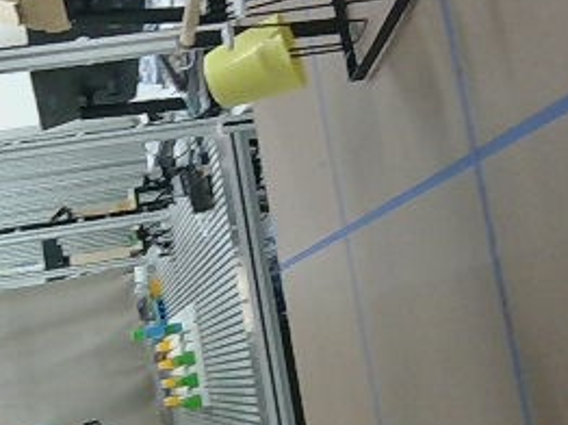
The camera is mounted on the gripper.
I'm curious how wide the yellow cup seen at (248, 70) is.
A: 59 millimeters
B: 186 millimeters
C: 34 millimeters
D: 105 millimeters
A: 59 millimeters
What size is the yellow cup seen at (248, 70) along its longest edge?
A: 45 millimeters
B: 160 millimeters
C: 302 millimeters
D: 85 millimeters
D: 85 millimeters
